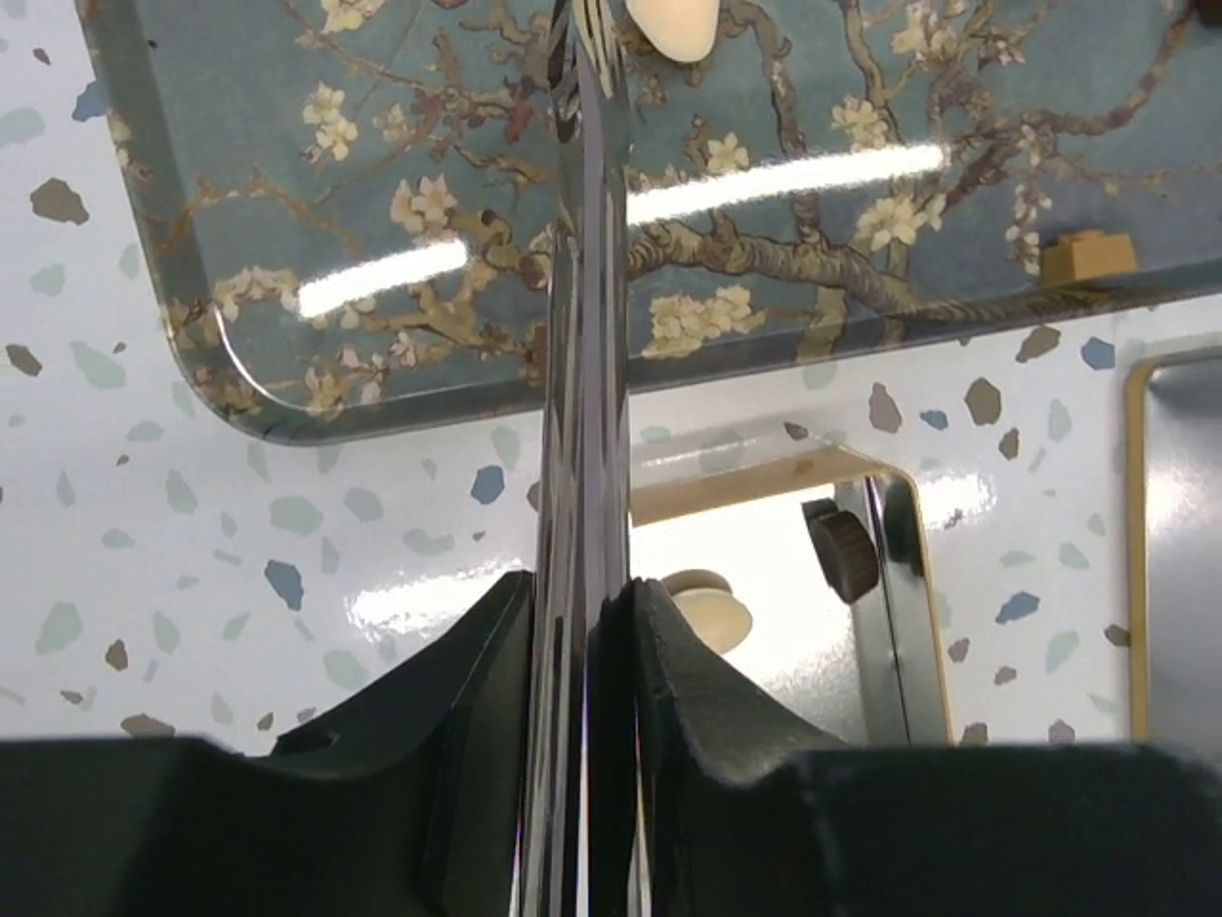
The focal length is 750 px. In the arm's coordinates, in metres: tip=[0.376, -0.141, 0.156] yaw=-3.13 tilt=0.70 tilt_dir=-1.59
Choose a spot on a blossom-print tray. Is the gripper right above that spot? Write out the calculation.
Blossom-print tray: pixel (337, 161)
Where the gripper would land: (582, 587)
Error right in the image: about -0.088 m
Error up in the image: about 0.113 m
Image right, in the arm's axes = (cos(yaw), sin(yaw)) = (cos(-3.13), sin(-3.13)) = (-1.000, -0.012)
Image up, in the arm's axes = (-sin(yaw), cos(yaw)) = (0.012, -1.000)
Move = error right * image right + error up * image up = -0.088 * (-1.000, -0.012) + 0.113 * (0.012, -1.000) = (0.089, -0.112) m
Target = tip + move = (0.376, -0.141) + (0.089, -0.112) = (0.465, -0.253) m
Distance to move = sqrt(0.089^2 + (-0.112)^2) = 0.143 m
Lined up (within 0.02 m)? 0.143 >= 0.02, so no
